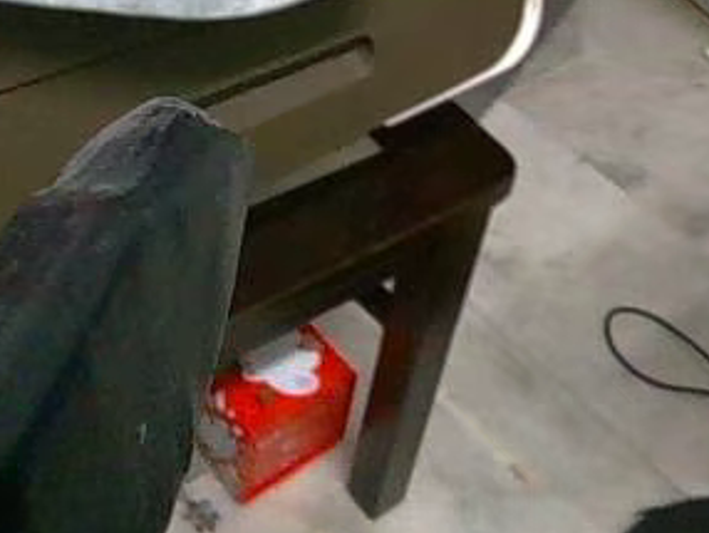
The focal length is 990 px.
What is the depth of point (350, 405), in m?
0.889
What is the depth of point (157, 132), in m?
0.085
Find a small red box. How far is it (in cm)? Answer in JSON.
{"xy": [281, 405], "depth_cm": 82.8}
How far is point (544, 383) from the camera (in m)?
1.015
